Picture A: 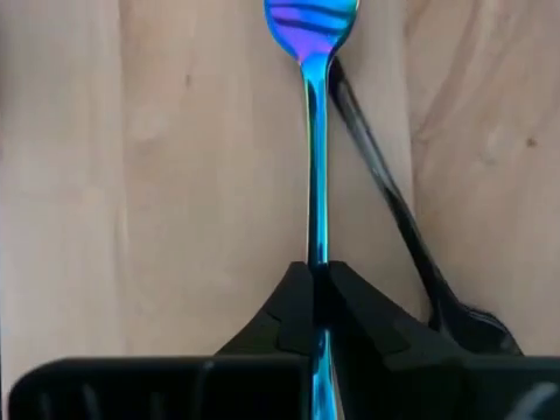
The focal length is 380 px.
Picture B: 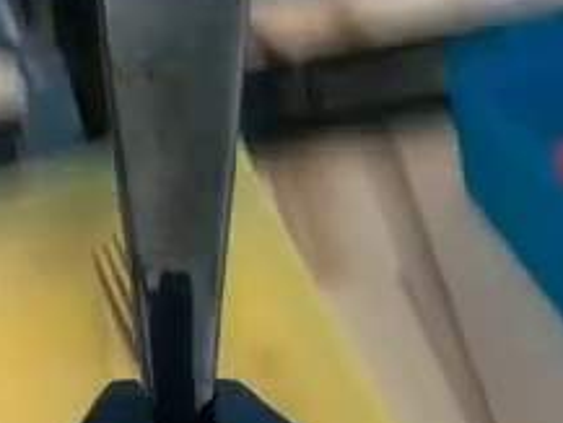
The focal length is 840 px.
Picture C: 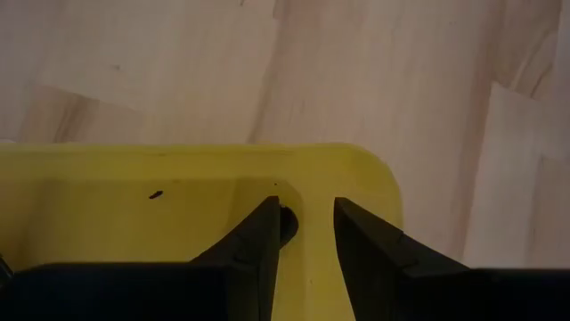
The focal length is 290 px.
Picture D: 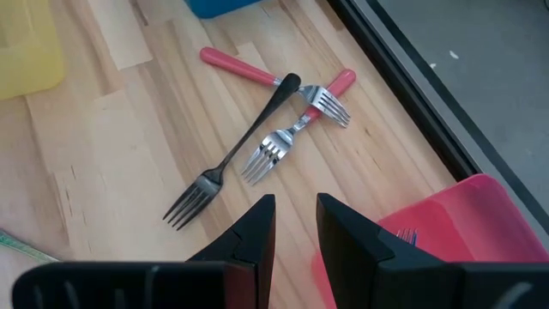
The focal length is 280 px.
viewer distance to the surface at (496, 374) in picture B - 35.0 centimetres
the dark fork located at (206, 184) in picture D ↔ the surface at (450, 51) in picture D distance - 178.6 centimetres
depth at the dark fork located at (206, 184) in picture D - 27.7 centimetres
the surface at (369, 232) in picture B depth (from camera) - 41.5 centimetres
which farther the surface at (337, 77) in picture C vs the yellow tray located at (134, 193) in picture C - The surface at (337, 77) in picture C
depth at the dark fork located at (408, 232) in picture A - 9.5 centimetres
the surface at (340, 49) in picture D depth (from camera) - 36.6 centimetres
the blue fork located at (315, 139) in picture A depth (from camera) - 9.7 centimetres
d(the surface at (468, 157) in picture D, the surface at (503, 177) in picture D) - 134.5 centimetres
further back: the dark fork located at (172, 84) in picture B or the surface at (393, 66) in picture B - The surface at (393, 66) in picture B
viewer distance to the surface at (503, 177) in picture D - 132.2 centimetres
